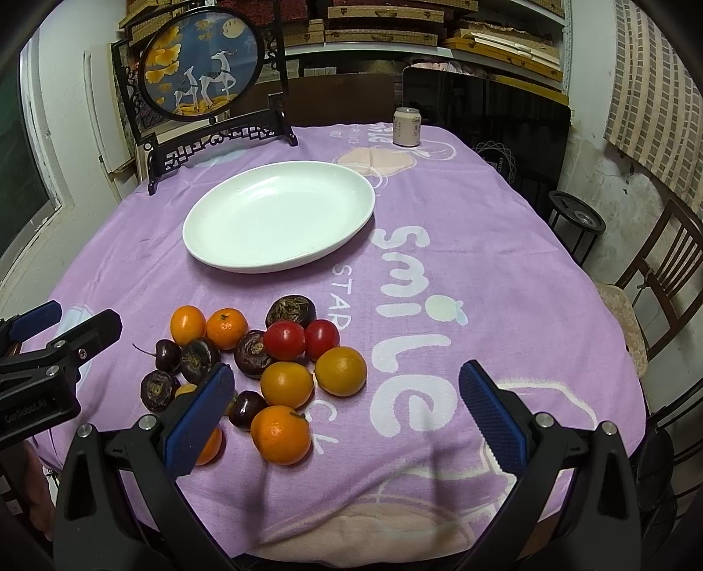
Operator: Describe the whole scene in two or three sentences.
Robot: A table covered with a purple cloth holds a pale oval plate, a group of orange, red and dark fruit-like items, a drink can and a decorative framed picture on a dark stand. Behind it are shelves stacked with boxes, and a wooden chair stands to the right. Black gripper parts with blue pads reach in from the bottom and left edges.
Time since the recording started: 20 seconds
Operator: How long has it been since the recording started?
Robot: It has been 20 seconds since the recording started.
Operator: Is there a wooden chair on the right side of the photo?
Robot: Yes, a brown wooden chair with a slatted back is on the right.
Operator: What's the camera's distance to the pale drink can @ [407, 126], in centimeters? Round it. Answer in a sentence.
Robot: I'd say 52 cm.
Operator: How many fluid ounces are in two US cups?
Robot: Two US cups contain 16 US fluid ounces.
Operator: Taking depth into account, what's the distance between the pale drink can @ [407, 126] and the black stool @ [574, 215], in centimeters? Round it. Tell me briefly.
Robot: Around 102 cm.
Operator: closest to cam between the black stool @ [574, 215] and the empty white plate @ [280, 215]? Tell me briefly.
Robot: Should be the empty white plate.
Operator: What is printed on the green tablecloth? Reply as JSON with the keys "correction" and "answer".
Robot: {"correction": "The tablecloth is purple, not green.", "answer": "It has pale lettering, including the word smile, and cartoon-like shapes."}
